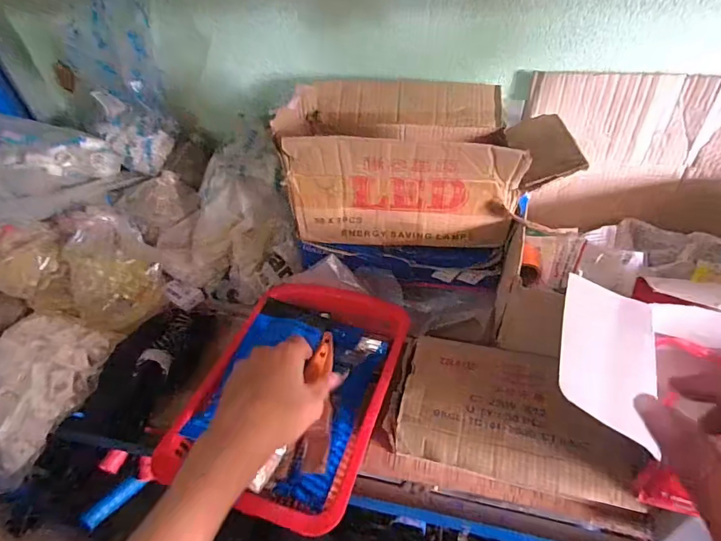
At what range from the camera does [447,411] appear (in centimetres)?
45.6

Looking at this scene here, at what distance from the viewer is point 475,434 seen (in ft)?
1.426

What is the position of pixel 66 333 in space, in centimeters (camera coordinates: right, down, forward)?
(-38.2, 8.1, 58.1)

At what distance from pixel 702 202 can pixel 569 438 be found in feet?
1.389

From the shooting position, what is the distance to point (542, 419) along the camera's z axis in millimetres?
436

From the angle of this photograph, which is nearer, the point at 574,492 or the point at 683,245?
the point at 574,492

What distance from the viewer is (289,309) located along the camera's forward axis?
589 millimetres

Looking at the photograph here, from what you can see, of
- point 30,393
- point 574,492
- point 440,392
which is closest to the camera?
point 574,492

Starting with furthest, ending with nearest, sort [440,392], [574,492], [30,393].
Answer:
1. [30,393]
2. [440,392]
3. [574,492]

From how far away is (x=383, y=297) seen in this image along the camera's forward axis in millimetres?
577

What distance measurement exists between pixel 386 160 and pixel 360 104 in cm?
14.6

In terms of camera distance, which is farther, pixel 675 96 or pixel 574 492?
pixel 675 96

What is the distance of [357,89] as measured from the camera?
1.985 ft

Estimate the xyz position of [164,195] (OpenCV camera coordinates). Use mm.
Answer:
(-303, -116, 689)

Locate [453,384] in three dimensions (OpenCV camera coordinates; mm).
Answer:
(102, 125, 479)

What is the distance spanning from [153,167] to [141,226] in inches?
4.41

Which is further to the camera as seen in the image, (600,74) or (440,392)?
(600,74)

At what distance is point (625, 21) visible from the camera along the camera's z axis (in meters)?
0.521

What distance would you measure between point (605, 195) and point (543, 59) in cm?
22.5

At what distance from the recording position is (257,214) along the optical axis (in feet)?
2.137

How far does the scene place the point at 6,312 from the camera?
27.51 inches

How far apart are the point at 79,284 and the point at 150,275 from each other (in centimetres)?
8.6

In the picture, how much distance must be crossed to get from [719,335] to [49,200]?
0.853 m
